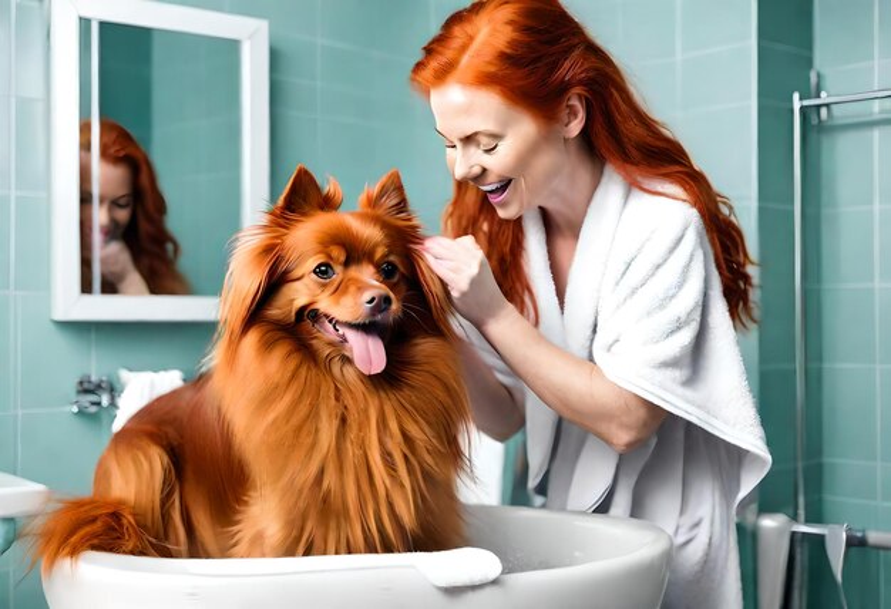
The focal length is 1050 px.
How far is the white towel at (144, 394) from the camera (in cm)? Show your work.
Opposite edges: (111, 426), (183, 374)
Physical span ≈ 19.1 cm
Span in pixels = √((183 - 111)² + (426 - 374)²) = 89 px
Depth = focal length × physical span / span in pixels = 1050 × 19.1 / 89 = 225.3 cm
